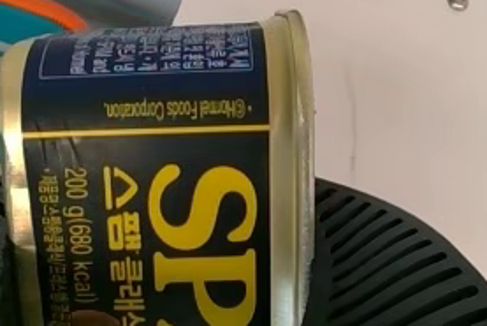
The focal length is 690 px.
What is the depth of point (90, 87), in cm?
10.7
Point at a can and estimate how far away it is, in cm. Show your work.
Pixel: (157, 145)
Edge pixels: (20, 286), (309, 258)
Span in pixels = sqrt((309 - 20)**2 + (286 - 258)**2) = 290 px
True span ~ 4.7 cm
Depth = focal length * true span / span in pixels = 690 * 4.7 / 290 = 11.2 cm
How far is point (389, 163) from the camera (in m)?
0.398
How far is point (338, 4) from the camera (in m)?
0.430
